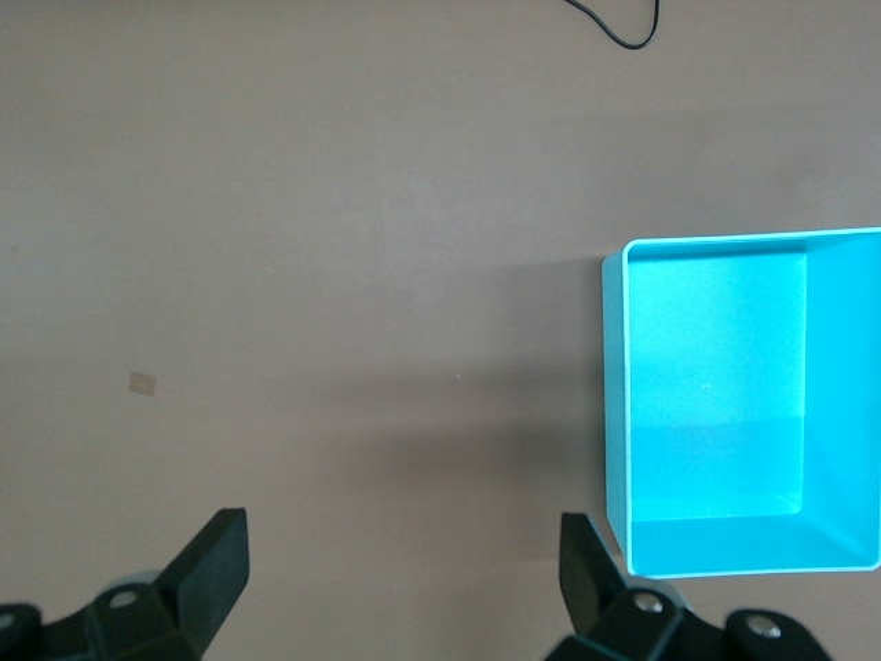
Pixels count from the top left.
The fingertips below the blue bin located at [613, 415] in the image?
Yes.
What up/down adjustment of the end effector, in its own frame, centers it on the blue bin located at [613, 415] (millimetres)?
Down 69 mm.
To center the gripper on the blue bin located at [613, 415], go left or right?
Right.
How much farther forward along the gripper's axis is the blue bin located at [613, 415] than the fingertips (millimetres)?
Roughly 376 mm.
